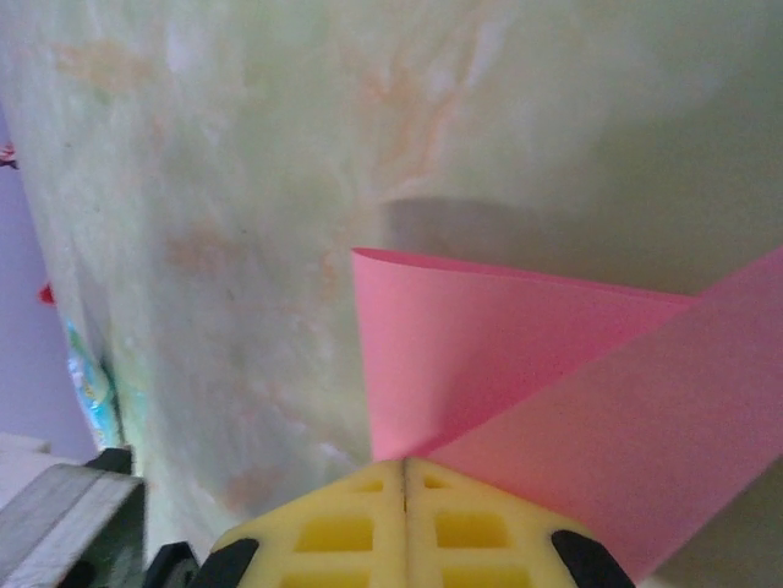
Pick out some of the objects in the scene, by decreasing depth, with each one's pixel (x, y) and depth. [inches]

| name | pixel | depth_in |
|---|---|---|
| red object | [45, 294] | 23.5 |
| red object | [7, 157] | 22.7 |
| blue plastic packet | [96, 392] | 14.6 |

